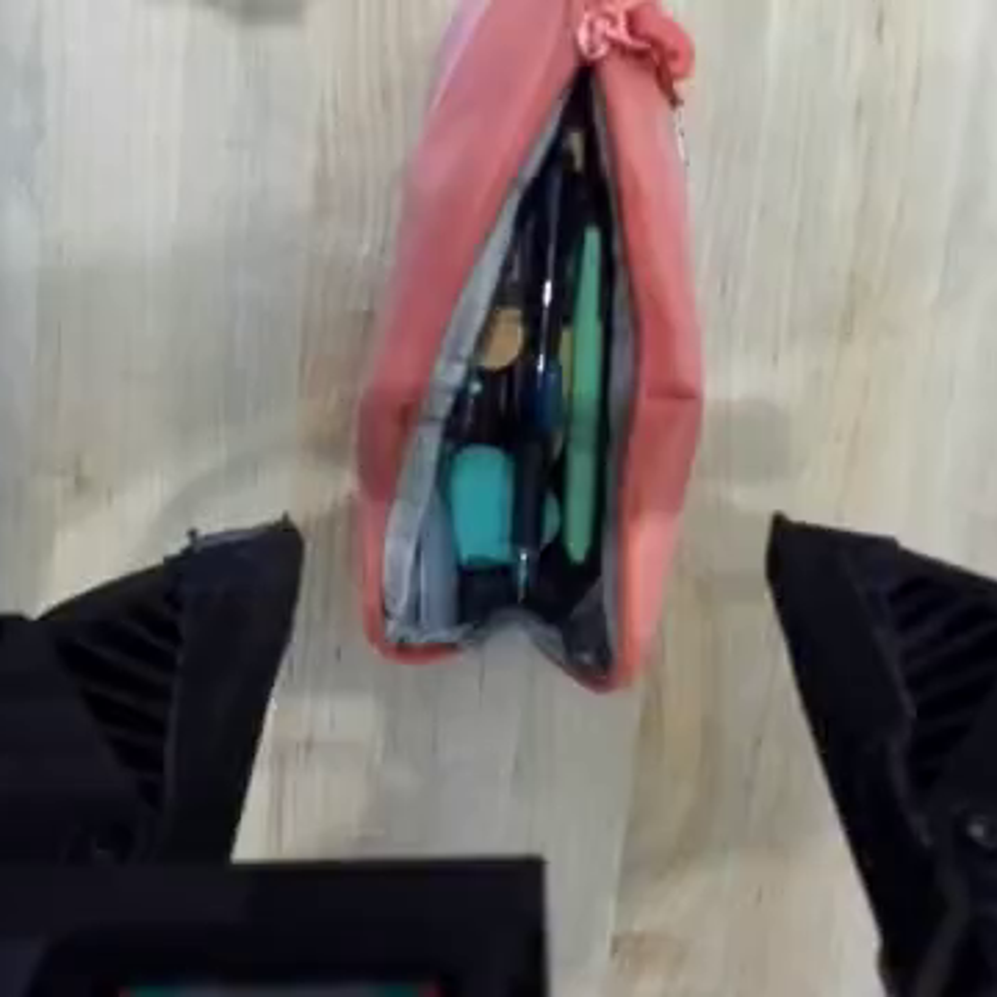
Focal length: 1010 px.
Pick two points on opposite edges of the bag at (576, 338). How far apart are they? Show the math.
Actual size ≈ 9.2 cm
Edge pixels: (379, 310), (700, 356)
Size in pixels = √((700 − 379)² + (356 − 310)²) = 324 px
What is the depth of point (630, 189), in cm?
27.2
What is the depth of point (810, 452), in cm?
37.6
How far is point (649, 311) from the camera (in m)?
0.279
